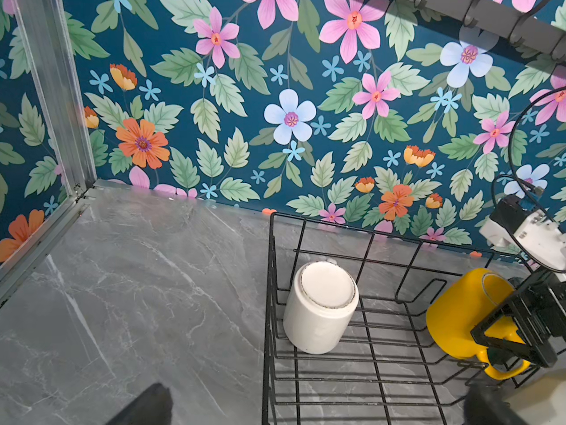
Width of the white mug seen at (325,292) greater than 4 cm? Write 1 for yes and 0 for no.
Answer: 1
